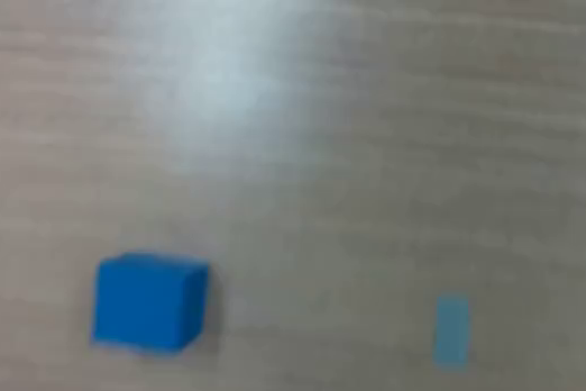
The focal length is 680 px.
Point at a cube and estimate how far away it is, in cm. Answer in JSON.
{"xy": [150, 308], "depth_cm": 19.8}
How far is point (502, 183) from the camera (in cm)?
21.2
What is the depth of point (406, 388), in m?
0.225
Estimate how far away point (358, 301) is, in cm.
22.1
